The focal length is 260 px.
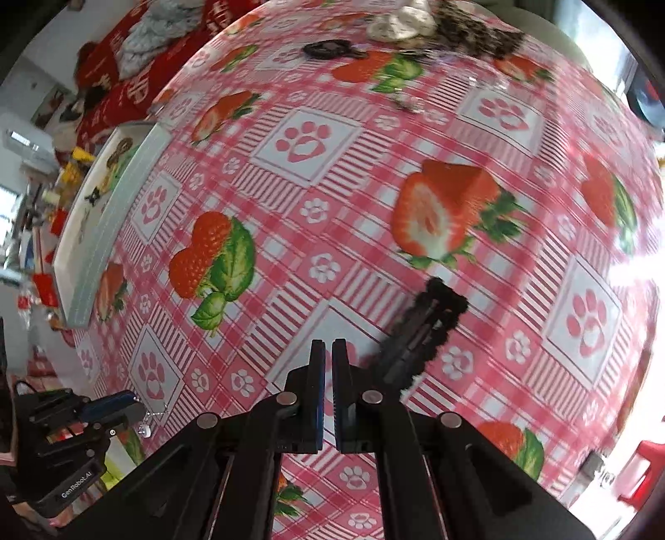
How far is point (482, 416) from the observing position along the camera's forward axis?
0.114 m

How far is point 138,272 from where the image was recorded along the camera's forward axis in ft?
0.692

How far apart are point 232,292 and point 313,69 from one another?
0.243m

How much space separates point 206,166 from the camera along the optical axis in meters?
0.209

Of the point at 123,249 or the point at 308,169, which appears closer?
the point at 308,169

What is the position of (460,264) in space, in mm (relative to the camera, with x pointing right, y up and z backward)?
(79, 11, -135)

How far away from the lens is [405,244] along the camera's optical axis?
0.479 feet

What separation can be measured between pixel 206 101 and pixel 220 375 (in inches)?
12.89

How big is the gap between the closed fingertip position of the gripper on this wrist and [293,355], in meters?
0.032

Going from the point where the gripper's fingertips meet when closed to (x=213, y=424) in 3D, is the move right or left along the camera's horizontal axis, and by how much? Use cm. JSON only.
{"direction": "left", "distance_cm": 3.2}

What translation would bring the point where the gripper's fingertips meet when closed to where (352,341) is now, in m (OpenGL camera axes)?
(0.014, 0.003, -0.015)

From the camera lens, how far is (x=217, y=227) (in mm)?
188

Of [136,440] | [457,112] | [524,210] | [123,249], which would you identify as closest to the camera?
[524,210]

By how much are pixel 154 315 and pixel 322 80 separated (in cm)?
27.6

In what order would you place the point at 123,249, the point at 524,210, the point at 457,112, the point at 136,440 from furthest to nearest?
the point at 123,249
the point at 136,440
the point at 457,112
the point at 524,210

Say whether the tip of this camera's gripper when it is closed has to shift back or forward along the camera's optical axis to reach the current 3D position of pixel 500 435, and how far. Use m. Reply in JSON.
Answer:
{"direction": "back", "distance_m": 0.022}

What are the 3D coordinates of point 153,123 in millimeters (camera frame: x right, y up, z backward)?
(-218, 203, -220)

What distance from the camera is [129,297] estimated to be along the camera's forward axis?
209mm

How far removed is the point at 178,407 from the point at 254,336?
103mm

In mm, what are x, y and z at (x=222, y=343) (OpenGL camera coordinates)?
(-73, -42, -167)

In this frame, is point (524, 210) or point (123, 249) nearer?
point (524, 210)

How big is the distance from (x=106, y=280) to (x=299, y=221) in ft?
0.878

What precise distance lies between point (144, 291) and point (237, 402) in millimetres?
144

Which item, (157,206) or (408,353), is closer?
(408,353)

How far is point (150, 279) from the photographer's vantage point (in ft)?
0.665

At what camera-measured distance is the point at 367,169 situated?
163 millimetres

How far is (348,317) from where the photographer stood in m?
0.147
